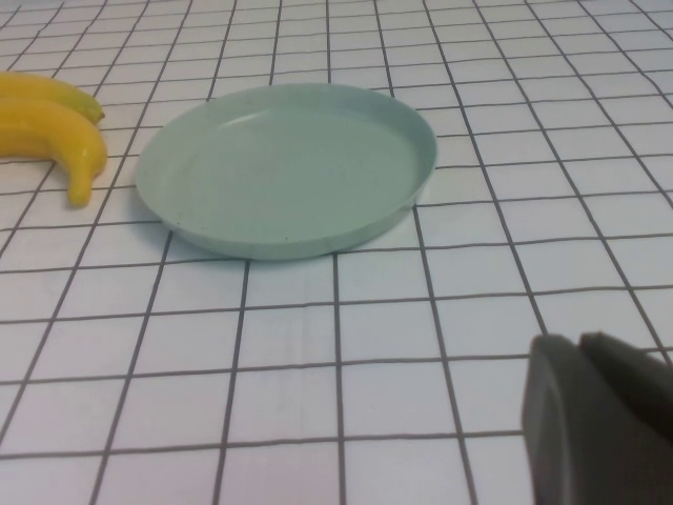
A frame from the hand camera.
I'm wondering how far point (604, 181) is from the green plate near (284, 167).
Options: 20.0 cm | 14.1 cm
20.0 cm
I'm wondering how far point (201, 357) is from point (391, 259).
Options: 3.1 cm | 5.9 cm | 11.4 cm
11.4 cm
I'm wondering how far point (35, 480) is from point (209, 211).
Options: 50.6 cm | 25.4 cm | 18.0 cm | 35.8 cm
18.0 cm
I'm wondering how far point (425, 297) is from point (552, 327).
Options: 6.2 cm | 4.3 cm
6.2 cm
